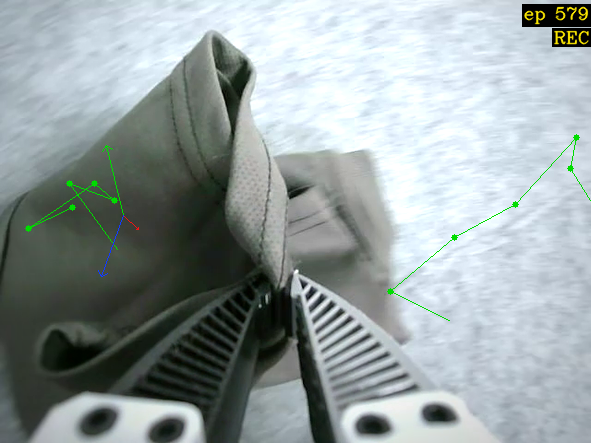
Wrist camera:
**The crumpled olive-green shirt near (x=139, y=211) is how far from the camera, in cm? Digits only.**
15.8

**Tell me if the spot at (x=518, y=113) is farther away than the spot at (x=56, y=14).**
Yes

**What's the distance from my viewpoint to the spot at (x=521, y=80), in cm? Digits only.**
24.0

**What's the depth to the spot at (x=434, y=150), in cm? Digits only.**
22.4

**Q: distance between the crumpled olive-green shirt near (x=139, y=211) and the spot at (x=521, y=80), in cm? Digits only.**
21.9

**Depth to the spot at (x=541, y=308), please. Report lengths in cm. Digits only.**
22.3

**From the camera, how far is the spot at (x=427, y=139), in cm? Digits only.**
22.4

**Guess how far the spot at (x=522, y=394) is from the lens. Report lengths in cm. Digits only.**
21.5

